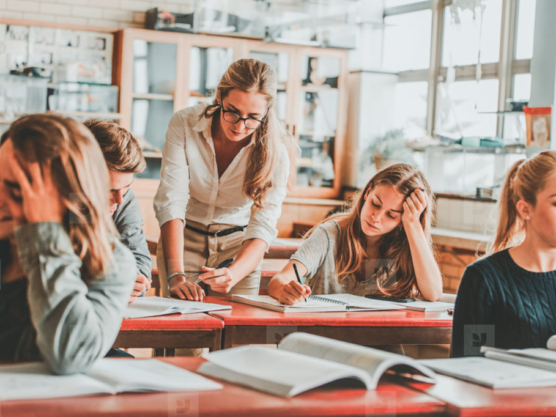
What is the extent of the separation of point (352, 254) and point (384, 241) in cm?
17

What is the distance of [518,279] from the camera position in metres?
1.79

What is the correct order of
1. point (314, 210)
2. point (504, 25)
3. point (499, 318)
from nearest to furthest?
1. point (499, 318)
2. point (504, 25)
3. point (314, 210)

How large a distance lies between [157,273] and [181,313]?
107cm

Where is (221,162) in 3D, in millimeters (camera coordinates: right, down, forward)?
(-197, -161, 2480)

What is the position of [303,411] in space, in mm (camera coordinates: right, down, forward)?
(38, 303, 1060)

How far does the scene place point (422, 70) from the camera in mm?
5708

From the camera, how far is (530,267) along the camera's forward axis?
1809 millimetres

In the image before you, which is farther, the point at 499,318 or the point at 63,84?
the point at 63,84

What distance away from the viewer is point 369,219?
7.89ft

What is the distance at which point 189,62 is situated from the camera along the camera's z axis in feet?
18.1

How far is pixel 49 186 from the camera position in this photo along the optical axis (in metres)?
1.17

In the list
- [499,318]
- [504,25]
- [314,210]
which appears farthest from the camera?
[314,210]

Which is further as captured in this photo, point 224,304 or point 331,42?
point 331,42

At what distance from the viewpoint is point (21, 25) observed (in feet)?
17.4

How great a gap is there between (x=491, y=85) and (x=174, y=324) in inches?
151

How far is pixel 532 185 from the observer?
72.6 inches

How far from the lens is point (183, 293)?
2144 mm

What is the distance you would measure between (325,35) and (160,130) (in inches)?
60.8

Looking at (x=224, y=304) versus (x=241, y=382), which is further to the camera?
(x=224, y=304)

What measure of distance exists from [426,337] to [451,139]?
3.09 m

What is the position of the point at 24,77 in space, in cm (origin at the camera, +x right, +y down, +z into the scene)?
(-183, -94, 514)

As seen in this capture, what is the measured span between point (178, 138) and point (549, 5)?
2.69 m
